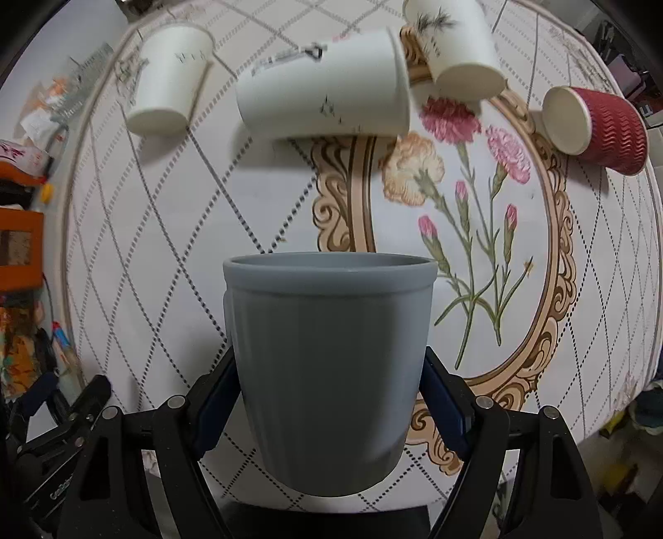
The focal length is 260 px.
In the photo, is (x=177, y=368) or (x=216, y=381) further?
(x=177, y=368)

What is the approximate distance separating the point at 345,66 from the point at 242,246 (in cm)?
12.4

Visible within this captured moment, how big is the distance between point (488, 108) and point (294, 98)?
15.7 centimetres

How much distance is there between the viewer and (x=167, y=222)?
0.17 metres

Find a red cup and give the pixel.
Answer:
[596, 129]

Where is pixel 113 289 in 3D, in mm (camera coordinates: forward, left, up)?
(173, 199, -7)

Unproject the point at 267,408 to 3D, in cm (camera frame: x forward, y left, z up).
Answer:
(8.1, 2.2, -4.5)

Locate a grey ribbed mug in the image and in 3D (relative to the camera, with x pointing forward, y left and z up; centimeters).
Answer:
[329,372], at (7.3, 0.0, -2.7)

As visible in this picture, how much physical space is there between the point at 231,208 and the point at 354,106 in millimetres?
104

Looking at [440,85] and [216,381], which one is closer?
[216,381]

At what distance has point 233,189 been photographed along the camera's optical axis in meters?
0.16

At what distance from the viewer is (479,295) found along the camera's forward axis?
150 millimetres

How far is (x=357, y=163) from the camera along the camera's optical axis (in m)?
0.15

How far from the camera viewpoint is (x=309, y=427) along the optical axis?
7.7 centimetres

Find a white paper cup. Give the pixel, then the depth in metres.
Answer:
(323,87), 0.097 metres

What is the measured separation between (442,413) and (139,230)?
238mm

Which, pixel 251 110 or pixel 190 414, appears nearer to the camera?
pixel 190 414

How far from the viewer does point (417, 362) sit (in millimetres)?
87

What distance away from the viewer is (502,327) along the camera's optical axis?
14.9 centimetres

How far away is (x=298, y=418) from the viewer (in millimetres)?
77
